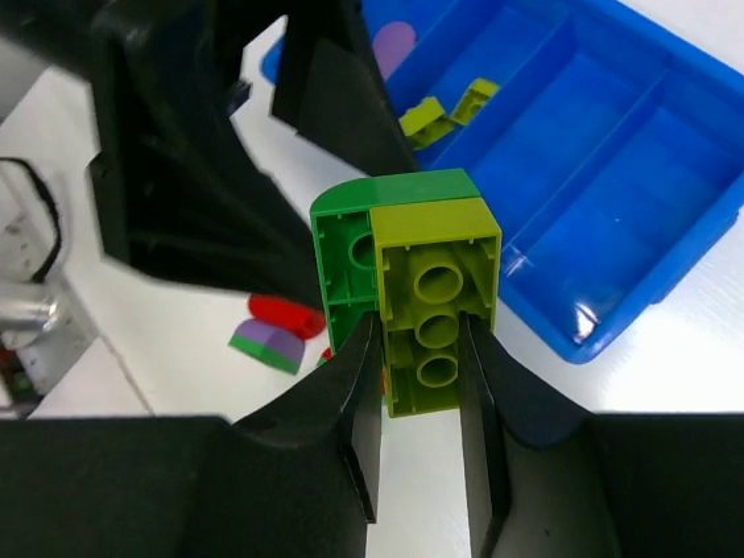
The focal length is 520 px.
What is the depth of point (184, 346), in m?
0.497
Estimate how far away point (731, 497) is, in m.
0.031
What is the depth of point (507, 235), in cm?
41.5
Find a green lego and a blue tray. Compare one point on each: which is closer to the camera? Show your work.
Green lego: at (438, 248), depth ≈ 13.4 cm
Blue tray: at (620, 148), depth ≈ 39.2 cm
Depths: 13.4 < 39.2
Answer: green lego
